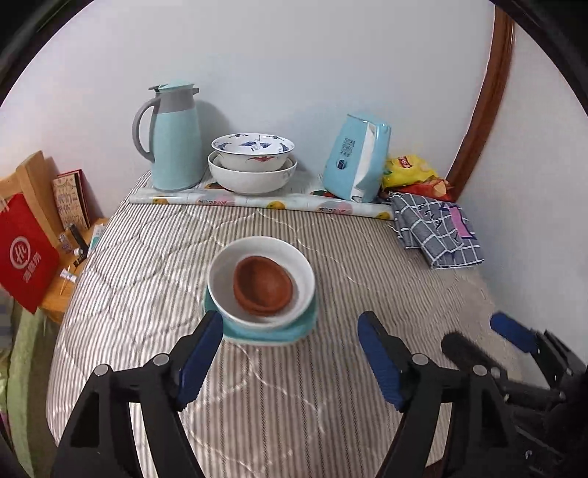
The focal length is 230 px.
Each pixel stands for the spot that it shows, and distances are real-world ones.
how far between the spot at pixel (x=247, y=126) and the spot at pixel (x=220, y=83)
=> ~13.8 centimeters
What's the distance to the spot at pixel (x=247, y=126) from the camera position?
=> ~49.4 centimeters
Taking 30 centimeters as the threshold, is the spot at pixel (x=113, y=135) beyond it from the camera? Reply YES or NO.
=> YES
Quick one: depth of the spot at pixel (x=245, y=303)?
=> ~23.5 centimeters
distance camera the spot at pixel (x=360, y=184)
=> ~44.3 centimeters
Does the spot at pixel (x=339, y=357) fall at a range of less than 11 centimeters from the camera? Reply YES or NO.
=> NO
